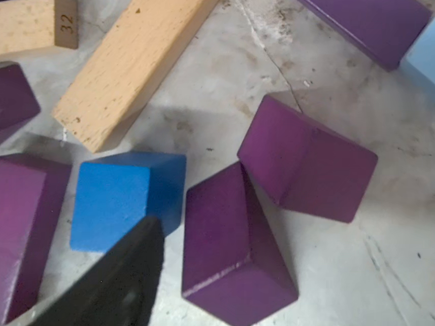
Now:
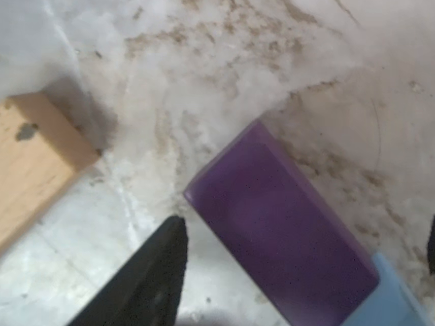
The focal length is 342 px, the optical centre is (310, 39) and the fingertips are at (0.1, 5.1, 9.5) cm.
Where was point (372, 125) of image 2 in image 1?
out of view
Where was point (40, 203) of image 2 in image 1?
[197, 3]
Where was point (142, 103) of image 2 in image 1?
out of view
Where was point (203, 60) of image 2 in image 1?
out of view
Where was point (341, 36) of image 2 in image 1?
out of view
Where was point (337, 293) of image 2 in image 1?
[404, 25]
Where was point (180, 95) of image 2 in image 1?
out of view
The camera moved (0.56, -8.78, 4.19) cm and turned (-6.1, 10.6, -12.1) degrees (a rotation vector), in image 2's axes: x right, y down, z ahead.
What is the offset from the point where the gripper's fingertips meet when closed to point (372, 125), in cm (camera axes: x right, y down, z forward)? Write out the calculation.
Same point in image 1: out of view, so can't triangulate
Depth by eye ≈ 12.4 cm
Right of the camera ≈ 2.3 cm
Down from the camera ≈ 2.9 cm
From the fingertips = (right, down, depth) − fingertips = (2.3, 2.9, 12.4) − (0.1, 5.1, 9.5) = (2.2, -2.2, 2.9) cm
Between the fingers? no
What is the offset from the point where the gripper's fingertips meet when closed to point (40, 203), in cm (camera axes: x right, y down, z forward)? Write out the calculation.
Same point in image 1: (197, 3)
Lens distortion: small
Corrected for the turn = (197, 3) rotated by (6.1, -10.6, 12.1) degrees = (134, -71)
Disparity in y = -71 − 203 = -274 px
Pixels from centre = -71 − 39 = -110 px
Depth = (focal length × move down − pixels from centre × move ahead) ÷ disparity = (342 × (-8.78) − (-110) × 4.19) ÷ (-274) = (-3002.76 − (-460.9)) ÷ (-274) = -2541.86 ÷ (-274) = 9.3 cm
Right of the camera ≈ -7.3 cm
Down from the camera ≈ 4.2 cm
From the fingertips = (right, down, depth) − fingertips = (-7.3, 4.2, 9.3) − (0.1, 5.1, 9.5) = (-7.4, -0.9, -0.2) cm
Between the fingers? no
